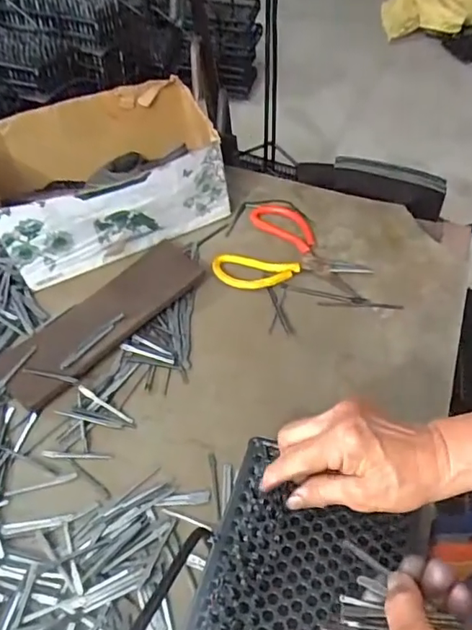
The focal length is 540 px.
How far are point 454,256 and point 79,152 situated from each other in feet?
1.707

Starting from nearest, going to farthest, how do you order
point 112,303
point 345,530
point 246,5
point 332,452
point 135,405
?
point 332,452, point 345,530, point 135,405, point 112,303, point 246,5

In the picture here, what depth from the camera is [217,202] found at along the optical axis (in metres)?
0.712

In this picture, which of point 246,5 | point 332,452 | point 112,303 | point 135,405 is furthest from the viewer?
point 246,5

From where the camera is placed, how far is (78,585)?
43.7 centimetres

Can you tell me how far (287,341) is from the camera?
0.602 m

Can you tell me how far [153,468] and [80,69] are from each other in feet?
3.469

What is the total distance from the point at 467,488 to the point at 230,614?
0.604ft

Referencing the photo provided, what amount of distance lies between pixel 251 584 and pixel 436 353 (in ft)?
1.069

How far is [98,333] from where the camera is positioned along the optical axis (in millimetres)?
603

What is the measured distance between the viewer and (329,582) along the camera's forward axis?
1.196ft

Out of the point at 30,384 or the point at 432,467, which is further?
the point at 30,384

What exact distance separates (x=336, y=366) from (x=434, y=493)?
0.808ft

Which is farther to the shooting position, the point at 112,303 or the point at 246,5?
the point at 246,5

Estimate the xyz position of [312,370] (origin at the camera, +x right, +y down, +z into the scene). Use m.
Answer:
(0.083, 0.061, 0.576)

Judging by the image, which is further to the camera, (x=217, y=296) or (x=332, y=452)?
(x=217, y=296)

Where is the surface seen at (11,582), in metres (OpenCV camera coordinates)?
(-0.190, 0.227, 0.440)

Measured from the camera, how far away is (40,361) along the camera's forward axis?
0.588 m

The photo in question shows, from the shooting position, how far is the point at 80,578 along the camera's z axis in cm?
44.1

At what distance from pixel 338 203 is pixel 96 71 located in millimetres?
844

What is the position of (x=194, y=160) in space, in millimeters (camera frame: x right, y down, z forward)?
(-47, -176, 649)

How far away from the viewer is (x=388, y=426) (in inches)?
14.02

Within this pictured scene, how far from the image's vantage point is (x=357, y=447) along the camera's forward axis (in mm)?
336
